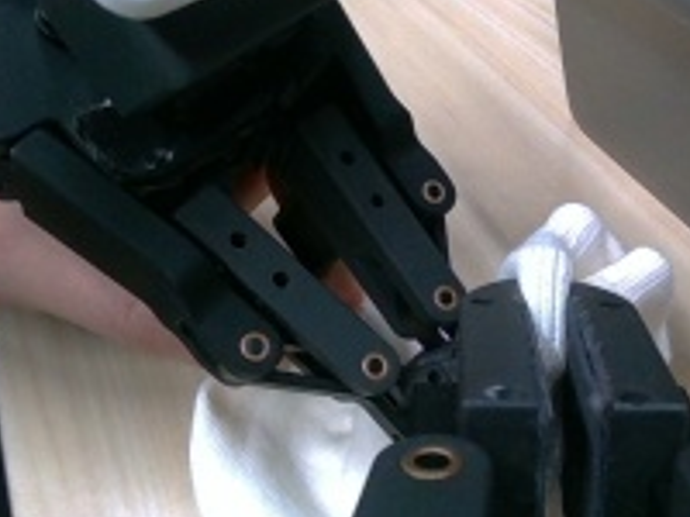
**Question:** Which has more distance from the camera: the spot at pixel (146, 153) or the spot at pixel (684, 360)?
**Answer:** It's the spot at pixel (684, 360).

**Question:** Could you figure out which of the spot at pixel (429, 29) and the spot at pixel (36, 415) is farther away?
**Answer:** The spot at pixel (429, 29) lies farther out.

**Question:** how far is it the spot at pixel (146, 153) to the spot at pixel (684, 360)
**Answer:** Just about 5.1 inches.

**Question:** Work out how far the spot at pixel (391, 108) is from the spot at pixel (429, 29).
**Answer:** About 6.1 inches apart.

